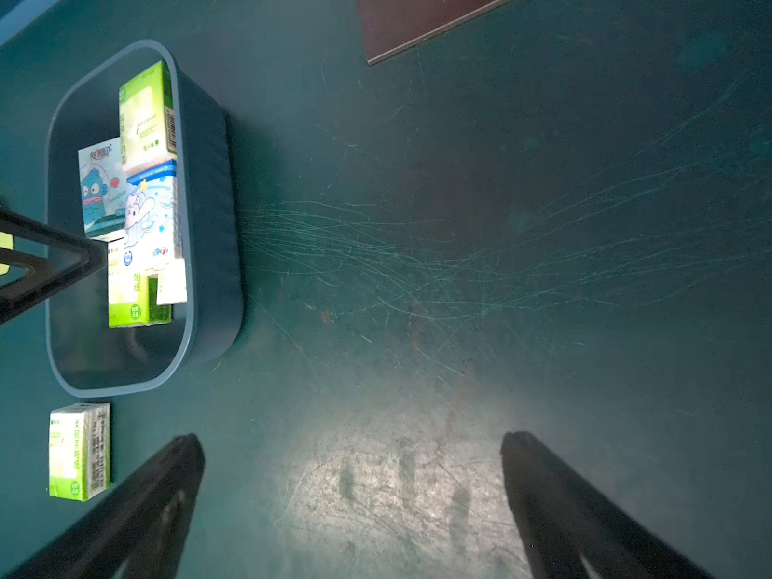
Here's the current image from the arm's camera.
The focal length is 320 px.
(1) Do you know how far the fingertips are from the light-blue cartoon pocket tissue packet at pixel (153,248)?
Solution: 21.8 centimeters
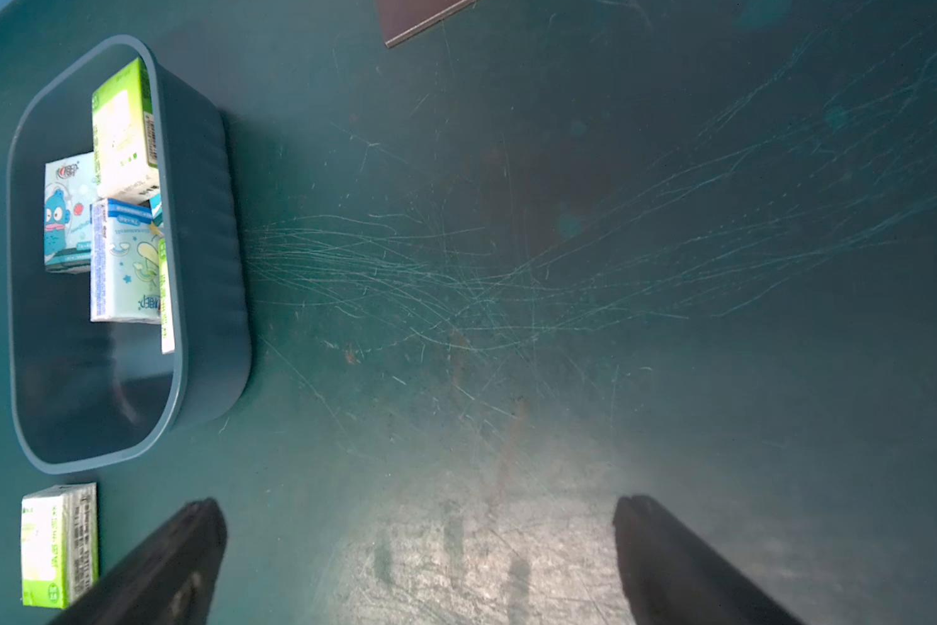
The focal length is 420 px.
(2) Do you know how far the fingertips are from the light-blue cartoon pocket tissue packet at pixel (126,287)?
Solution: 26.5 centimeters
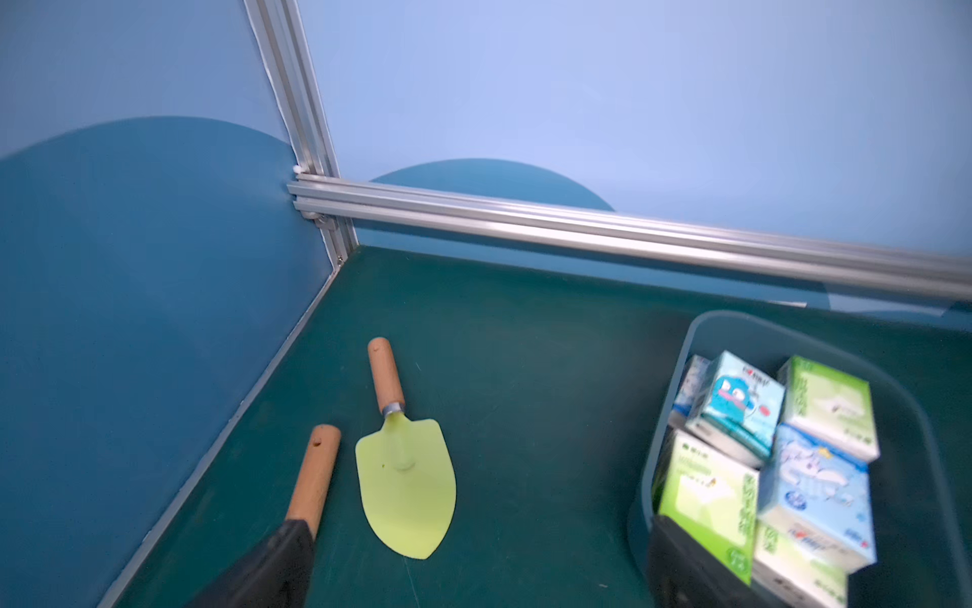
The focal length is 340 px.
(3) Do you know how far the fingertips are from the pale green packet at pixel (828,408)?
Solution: 29.7 centimeters
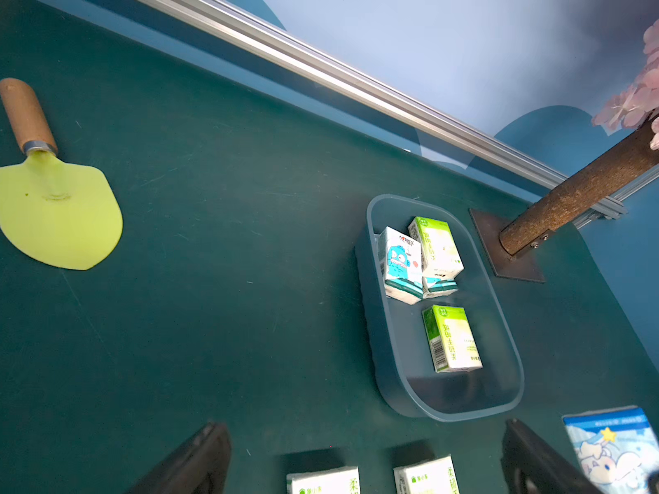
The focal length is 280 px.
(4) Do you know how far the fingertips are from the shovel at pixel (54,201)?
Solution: 30.2 centimeters
